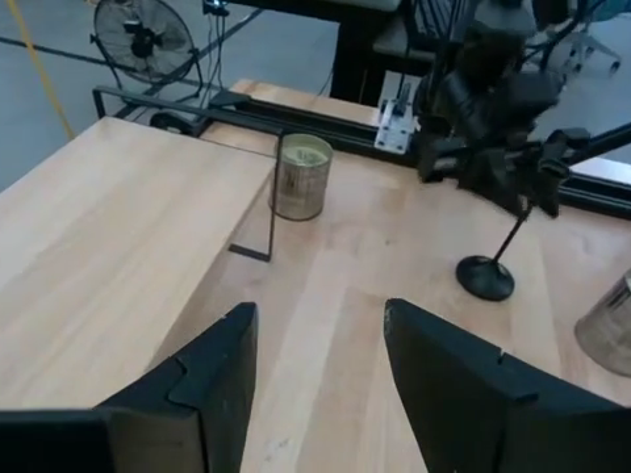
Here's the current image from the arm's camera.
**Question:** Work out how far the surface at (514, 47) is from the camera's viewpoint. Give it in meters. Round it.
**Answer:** 0.42 m

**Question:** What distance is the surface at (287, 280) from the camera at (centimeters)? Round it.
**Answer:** 51 cm

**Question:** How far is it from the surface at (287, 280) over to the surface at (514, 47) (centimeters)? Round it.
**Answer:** 33 cm

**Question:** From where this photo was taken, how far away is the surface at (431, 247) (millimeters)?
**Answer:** 587 mm

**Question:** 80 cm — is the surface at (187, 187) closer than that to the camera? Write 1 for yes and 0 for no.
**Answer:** 1

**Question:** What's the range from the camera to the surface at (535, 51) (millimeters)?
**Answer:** 434 mm

